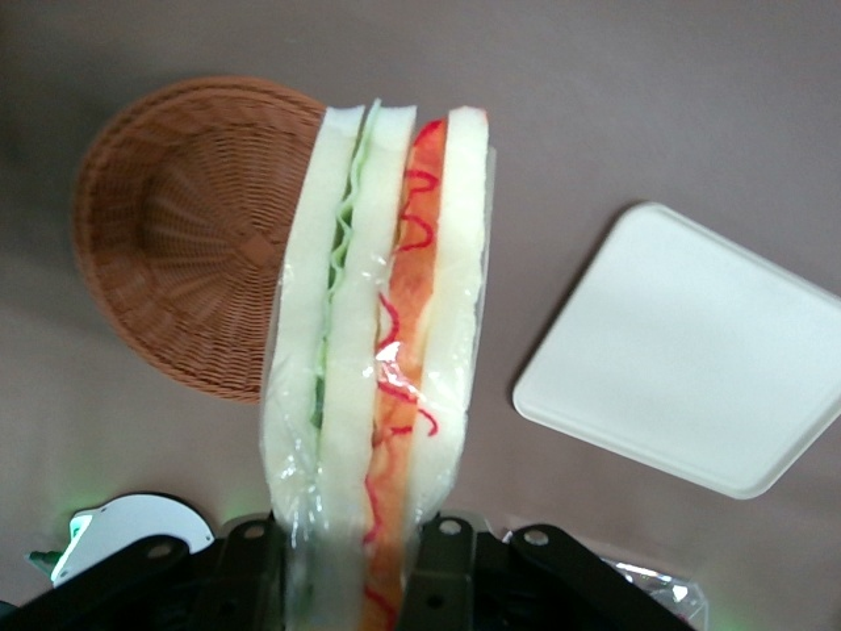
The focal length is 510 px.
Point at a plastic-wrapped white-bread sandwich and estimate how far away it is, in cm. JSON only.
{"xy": [372, 349], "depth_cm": 12.4}
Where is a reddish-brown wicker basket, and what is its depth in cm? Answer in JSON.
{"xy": [188, 189], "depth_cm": 45.4}
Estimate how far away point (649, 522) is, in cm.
67.5
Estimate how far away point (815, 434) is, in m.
0.623
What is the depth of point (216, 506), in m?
0.627
